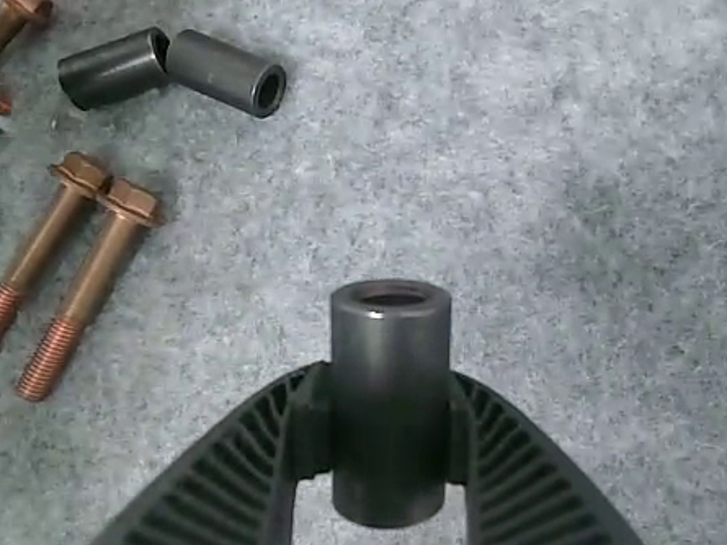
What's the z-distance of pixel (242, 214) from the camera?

About 0.239 meters

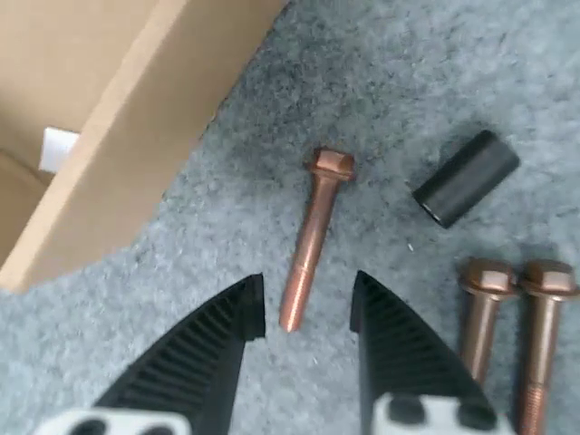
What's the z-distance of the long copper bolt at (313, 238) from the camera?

About 0.157 meters

